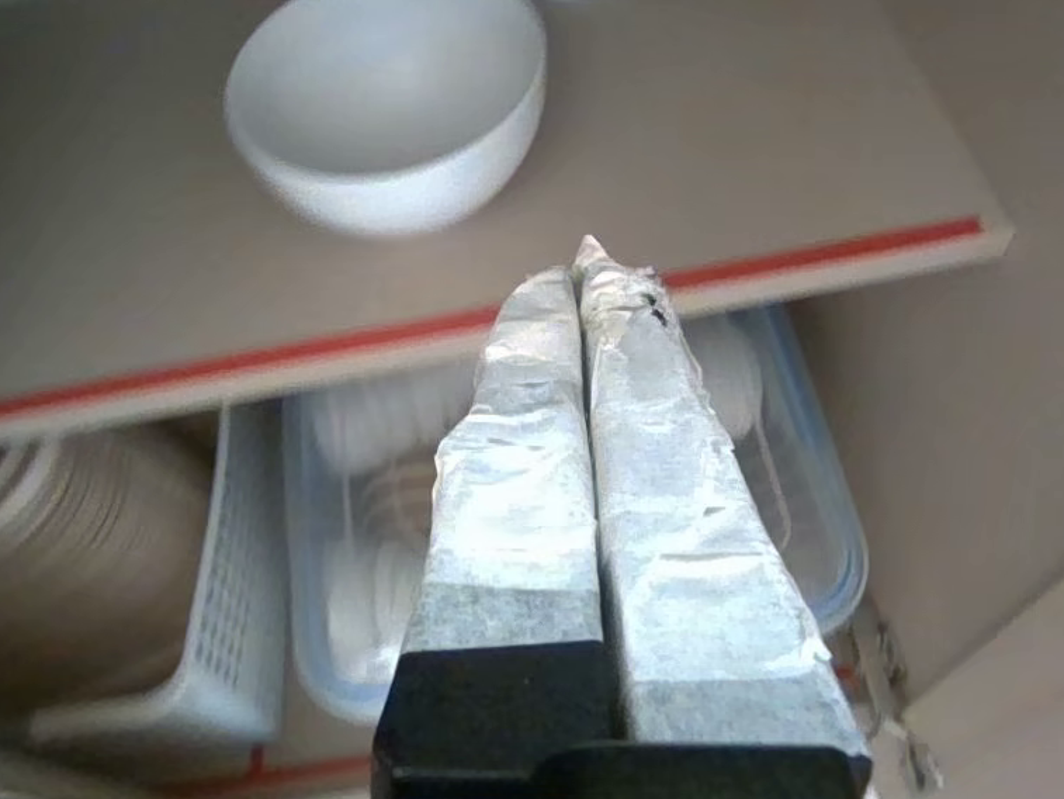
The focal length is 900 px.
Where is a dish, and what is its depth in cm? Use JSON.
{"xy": [390, 97], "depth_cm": 37.1}
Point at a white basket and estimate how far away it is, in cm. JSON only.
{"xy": [221, 618], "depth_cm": 56.5}
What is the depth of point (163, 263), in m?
0.37
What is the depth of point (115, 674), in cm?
55.4
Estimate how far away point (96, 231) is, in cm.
39.0
